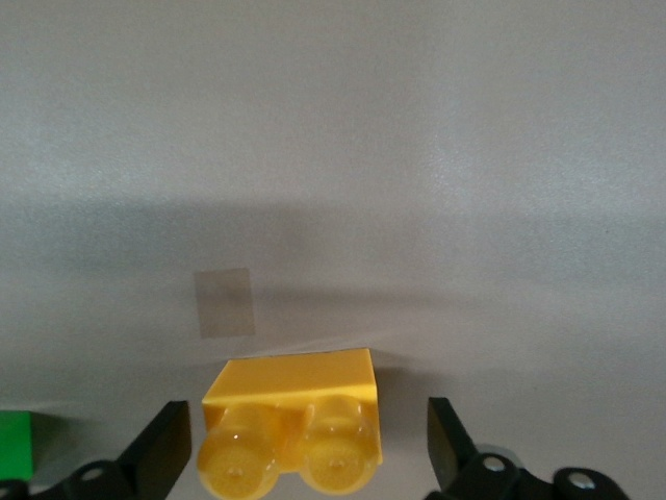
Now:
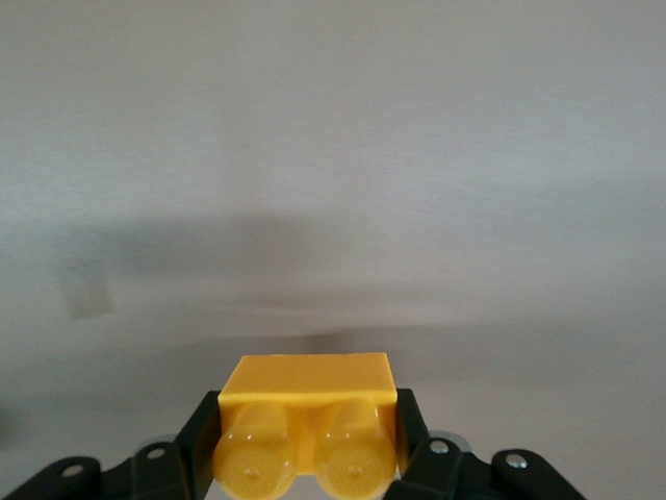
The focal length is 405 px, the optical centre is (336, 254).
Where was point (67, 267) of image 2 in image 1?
[203, 270]
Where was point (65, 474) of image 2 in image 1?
on the gripper
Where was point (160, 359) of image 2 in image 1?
hidden
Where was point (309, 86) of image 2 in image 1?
[526, 86]
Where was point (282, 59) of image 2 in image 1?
[498, 50]
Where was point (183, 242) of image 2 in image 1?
[349, 255]
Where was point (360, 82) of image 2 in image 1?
[587, 87]
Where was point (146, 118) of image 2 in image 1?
[325, 101]
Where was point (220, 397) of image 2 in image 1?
on the gripper
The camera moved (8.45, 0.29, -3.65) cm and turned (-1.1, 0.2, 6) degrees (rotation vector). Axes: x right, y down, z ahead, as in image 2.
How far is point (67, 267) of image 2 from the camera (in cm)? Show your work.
Same point in image 1: (203, 270)
Lens distortion: small
With the camera's turn undone = (203, 270) rotated by (1.1, -0.2, -6) degrees = (204, 276)
Disparity in x = 204 − 67 = 137 px
Pixels from centre = 204 − 336 = -132 px
Depth = (focal length × move right − pixels from centre × move ahead) / disparity = (405 × 8.45 − (-132) × (-3.65)) / 137 = (3422.25 − 481.8) / 137 = 2940.45 / 137 = 21.5 cm
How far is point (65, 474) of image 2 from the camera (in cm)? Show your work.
Same point in image 1: it moves with the camera, so can't triangulate
Depth by eye ≈ 10.1 cm
